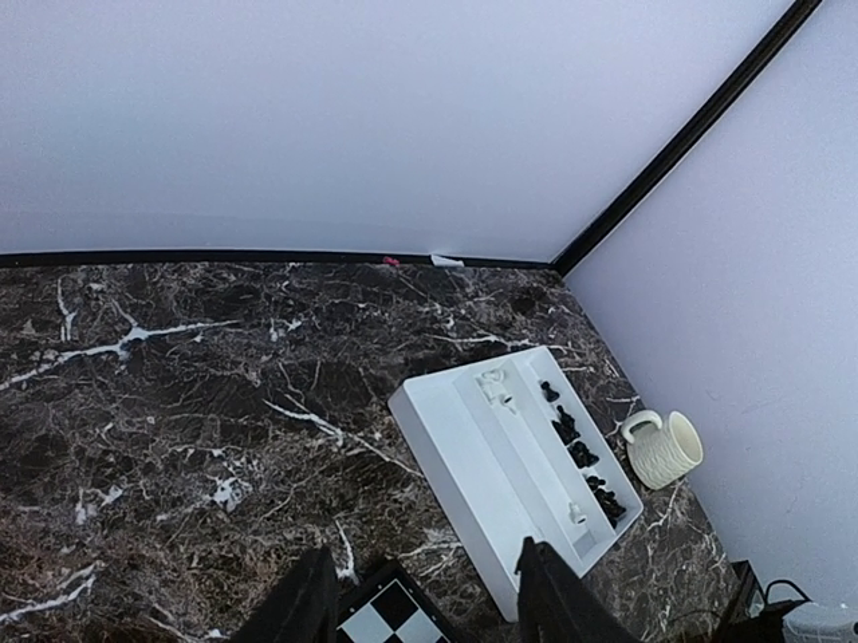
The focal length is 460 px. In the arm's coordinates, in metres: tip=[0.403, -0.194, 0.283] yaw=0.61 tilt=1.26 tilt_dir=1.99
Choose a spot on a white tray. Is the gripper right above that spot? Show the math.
White tray: pixel (504, 478)
Spot straight below the gripper: (230, 633)
Offset right in the picture ≈ 0.252 m
Offset up in the picture ≈ 0.188 m
Picture right, in the arm's axes = (cos(yaw), sin(yaw)) = (cos(0.61), sin(0.61)) = (0.820, 0.573)
Picture up, in the arm's axes = (-sin(yaw), cos(yaw)) = (-0.573, 0.820)
Move = offset right × picture right + offset up × picture up = 0.252 × (0.820, 0.573) + 0.188 × (-0.573, 0.820) = (0.099, 0.299) m
Target = tip + move = (0.403, -0.194) + (0.099, 0.299) = (0.502, 0.105) m
Distance to move = √(0.099² + 0.299²) = 0.315 m
Lined up (within 0.02 m)? 0.315 ≥ 0.02, so no
